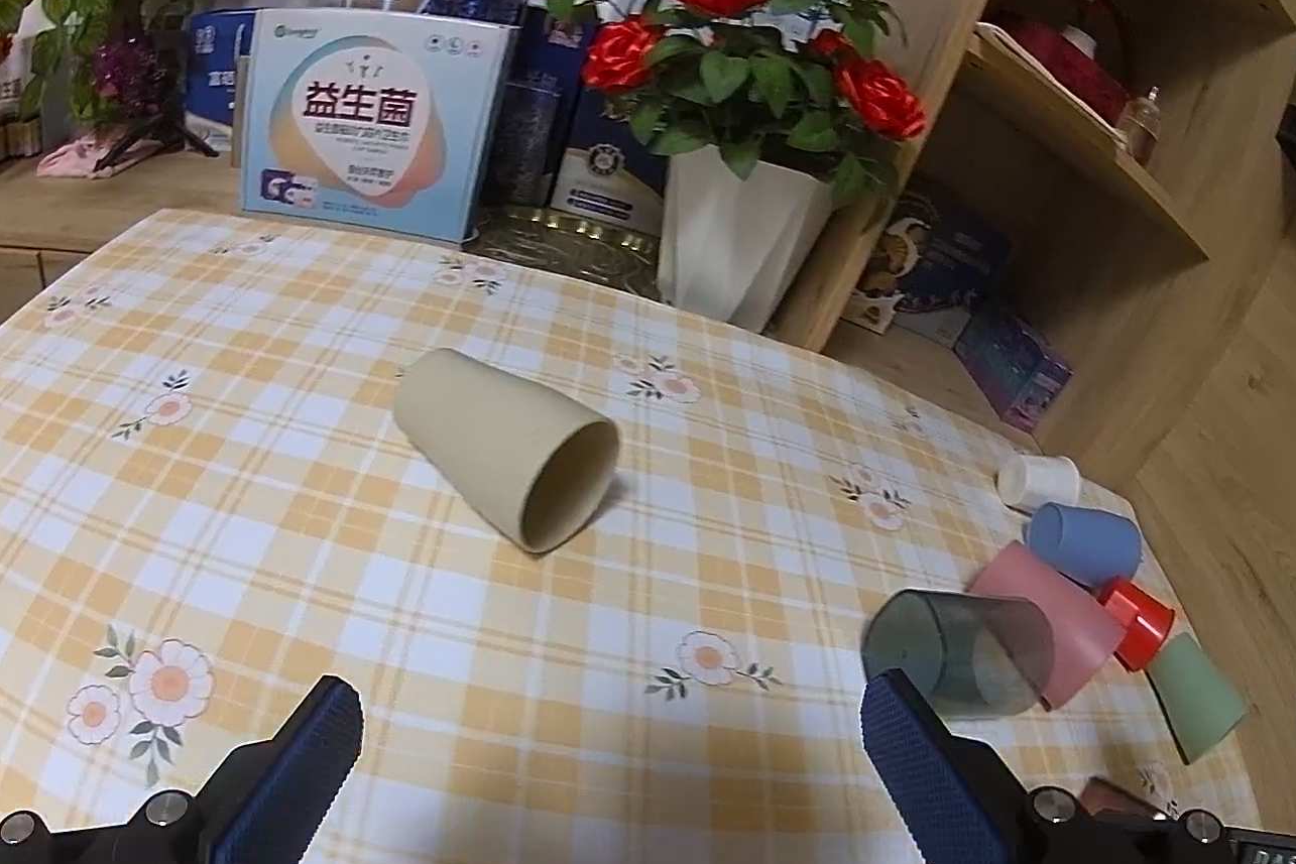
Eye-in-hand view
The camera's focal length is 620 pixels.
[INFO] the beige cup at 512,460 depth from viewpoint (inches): 10
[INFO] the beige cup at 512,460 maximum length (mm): 122
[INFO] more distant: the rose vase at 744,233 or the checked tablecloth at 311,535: rose vase
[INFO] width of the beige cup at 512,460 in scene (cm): 7
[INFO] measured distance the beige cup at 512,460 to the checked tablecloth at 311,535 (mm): 105
